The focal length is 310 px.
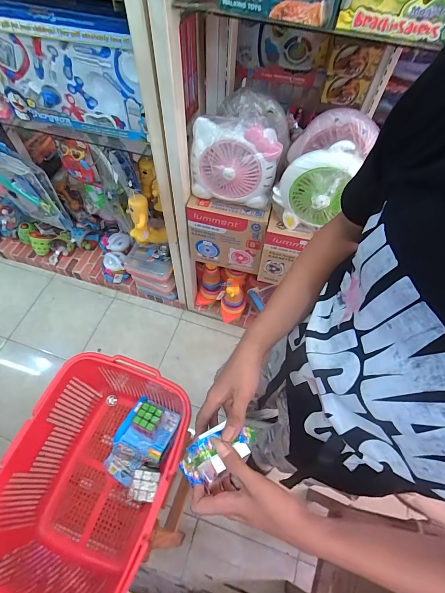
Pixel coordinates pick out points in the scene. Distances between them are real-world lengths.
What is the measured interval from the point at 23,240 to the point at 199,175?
1.28m

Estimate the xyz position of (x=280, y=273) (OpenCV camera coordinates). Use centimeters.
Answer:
(20.9, -8.2, 112.2)

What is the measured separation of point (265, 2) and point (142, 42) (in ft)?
0.89

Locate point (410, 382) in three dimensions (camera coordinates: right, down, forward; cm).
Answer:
(17.2, 7.8, 28.7)

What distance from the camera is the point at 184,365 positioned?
1.53 metres

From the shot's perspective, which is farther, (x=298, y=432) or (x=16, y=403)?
(x=16, y=403)

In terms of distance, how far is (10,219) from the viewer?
1.65 metres

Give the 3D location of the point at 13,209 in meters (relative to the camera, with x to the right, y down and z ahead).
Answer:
(-1.121, -0.466, 1.645)

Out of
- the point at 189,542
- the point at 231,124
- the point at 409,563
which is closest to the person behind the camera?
the point at 409,563

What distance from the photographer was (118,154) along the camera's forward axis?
1.12 metres

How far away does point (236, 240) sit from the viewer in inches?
42.21

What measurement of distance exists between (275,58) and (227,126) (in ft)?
1.43

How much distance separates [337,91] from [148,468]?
1.20 metres

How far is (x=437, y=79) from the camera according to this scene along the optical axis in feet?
0.79

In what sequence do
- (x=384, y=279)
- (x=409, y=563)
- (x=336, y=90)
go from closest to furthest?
1. (x=384, y=279)
2. (x=409, y=563)
3. (x=336, y=90)

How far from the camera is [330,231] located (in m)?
0.49

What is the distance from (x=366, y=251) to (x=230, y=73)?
0.91 metres

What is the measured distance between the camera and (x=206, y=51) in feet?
2.79

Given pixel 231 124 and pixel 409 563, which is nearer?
pixel 409 563

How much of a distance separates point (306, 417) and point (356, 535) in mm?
153

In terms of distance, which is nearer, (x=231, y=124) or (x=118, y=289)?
(x=231, y=124)

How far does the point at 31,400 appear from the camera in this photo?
147.0cm

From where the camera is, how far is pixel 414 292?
0.878 feet
